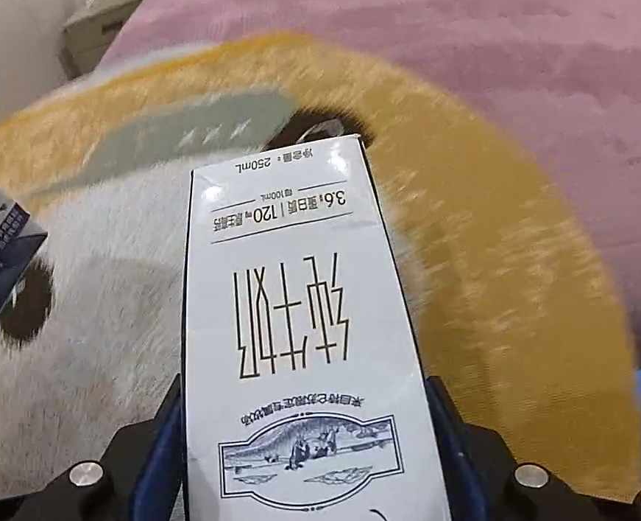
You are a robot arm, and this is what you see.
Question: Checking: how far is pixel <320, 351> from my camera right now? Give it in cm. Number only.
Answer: 9.9

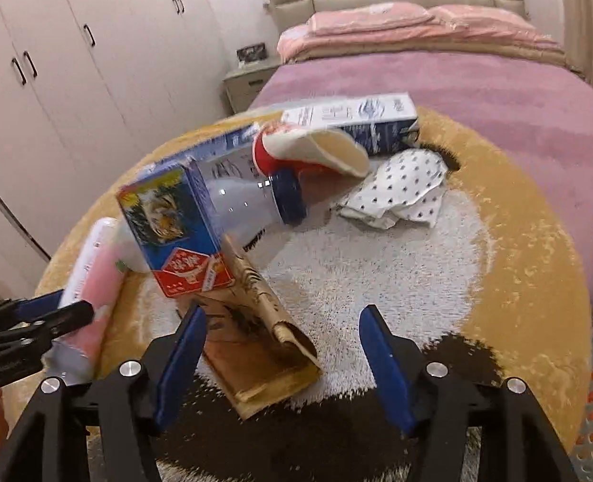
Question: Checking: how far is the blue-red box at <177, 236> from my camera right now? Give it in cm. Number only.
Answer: 18.0

